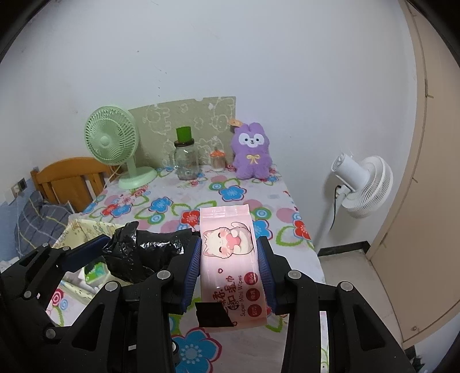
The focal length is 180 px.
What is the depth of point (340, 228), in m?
0.97
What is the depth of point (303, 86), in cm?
55.4
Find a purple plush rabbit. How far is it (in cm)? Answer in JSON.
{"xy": [249, 141], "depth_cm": 59.2}
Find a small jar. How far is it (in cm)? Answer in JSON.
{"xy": [218, 157], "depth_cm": 62.8}
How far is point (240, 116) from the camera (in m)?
0.63
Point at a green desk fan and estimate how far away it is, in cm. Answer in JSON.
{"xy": [111, 131], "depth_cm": 43.4}
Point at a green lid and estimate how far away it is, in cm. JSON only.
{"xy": [184, 132], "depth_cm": 54.6}
